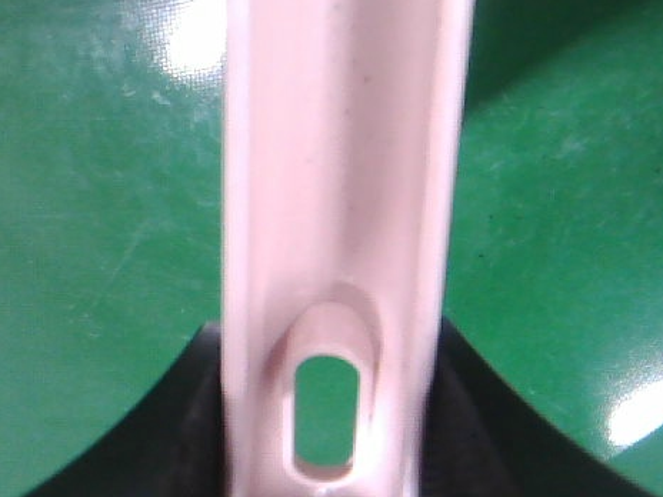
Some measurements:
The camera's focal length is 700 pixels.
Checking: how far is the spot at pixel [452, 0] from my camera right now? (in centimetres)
9.5 centimetres.

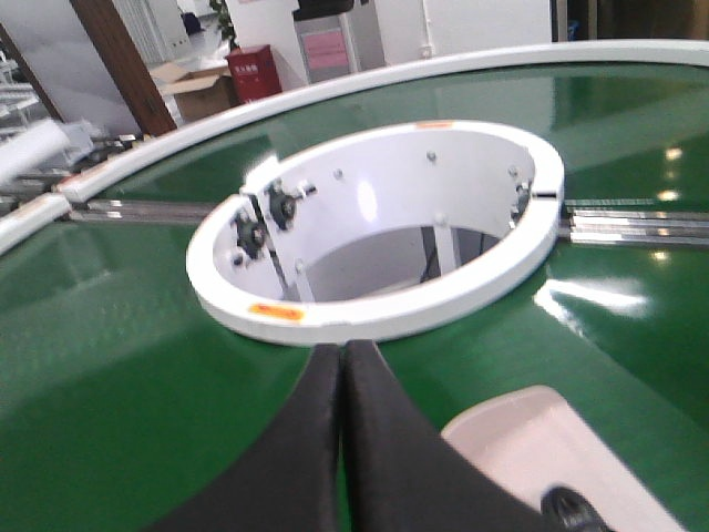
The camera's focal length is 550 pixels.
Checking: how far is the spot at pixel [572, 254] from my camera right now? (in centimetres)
68.6 centimetres.

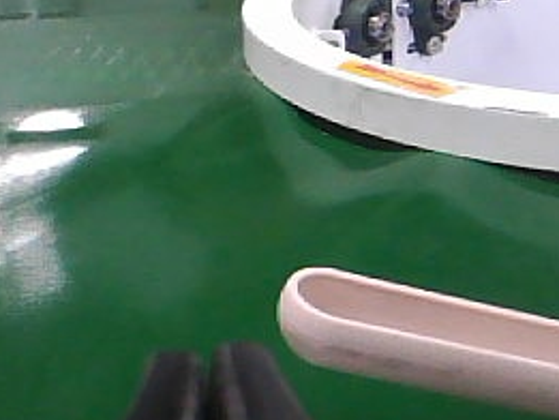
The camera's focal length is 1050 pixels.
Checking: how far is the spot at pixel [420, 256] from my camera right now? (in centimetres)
51.5 centimetres.

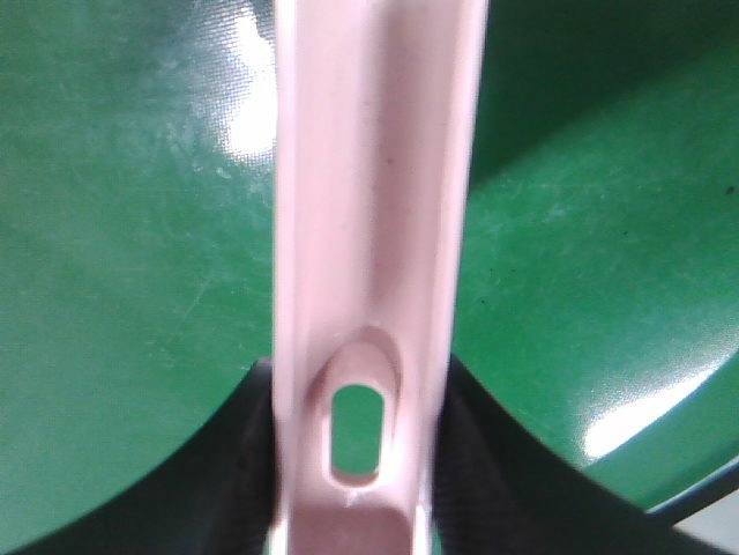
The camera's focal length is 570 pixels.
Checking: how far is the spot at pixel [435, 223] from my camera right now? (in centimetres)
10.6 centimetres.

